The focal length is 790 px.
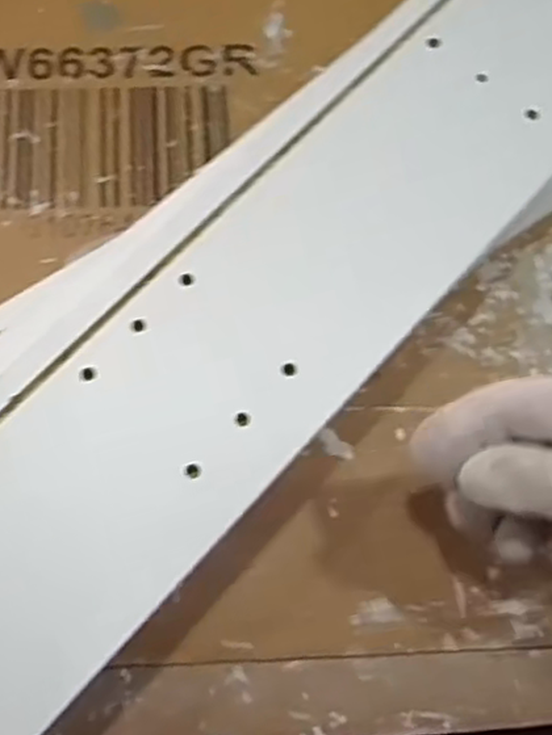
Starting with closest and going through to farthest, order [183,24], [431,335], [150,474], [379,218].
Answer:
[150,474], [379,218], [431,335], [183,24]

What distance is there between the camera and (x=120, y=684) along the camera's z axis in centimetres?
37.1

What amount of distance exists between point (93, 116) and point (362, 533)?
283mm

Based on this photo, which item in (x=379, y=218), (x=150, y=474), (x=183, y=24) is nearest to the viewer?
(x=150, y=474)

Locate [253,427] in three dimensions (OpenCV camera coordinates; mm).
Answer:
(-11, 26, 349)

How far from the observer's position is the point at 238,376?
356 millimetres

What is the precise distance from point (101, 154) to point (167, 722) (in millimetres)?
308

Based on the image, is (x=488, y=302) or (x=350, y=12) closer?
(x=488, y=302)

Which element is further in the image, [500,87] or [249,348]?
[500,87]

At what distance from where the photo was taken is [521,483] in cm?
30.1

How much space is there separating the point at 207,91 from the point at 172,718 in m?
0.348

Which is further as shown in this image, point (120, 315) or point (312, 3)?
point (312, 3)

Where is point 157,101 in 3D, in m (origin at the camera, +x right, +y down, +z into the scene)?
(-0.072, -0.160, 0.467)

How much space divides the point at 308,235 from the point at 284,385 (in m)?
0.077

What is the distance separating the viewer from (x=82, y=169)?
45.0cm

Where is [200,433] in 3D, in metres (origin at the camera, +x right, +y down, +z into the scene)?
(-0.034, 0.029, 0.345)

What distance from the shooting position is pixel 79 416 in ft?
1.118

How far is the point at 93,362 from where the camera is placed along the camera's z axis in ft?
1.148

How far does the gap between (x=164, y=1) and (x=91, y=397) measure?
0.285m

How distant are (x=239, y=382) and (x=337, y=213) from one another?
0.325ft

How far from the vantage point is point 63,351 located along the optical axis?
1.153 ft

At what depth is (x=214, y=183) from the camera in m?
0.396

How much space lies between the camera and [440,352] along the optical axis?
0.438m
